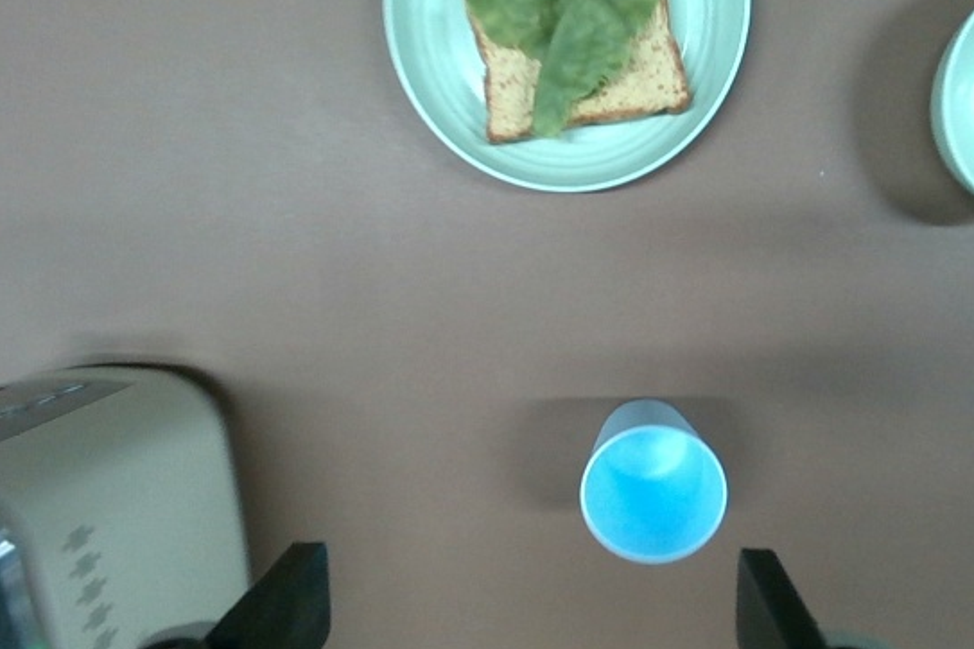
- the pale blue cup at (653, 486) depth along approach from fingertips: 27.2 centimeters.
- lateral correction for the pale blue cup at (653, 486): Right.
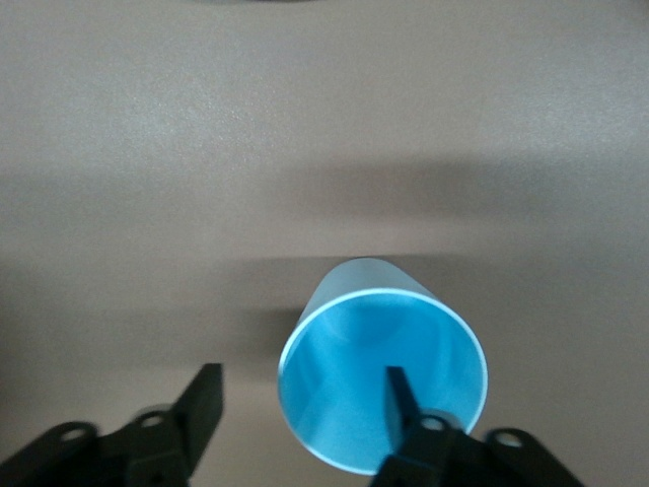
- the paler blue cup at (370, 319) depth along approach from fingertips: 6.2 centimeters.
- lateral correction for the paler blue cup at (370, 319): Right.
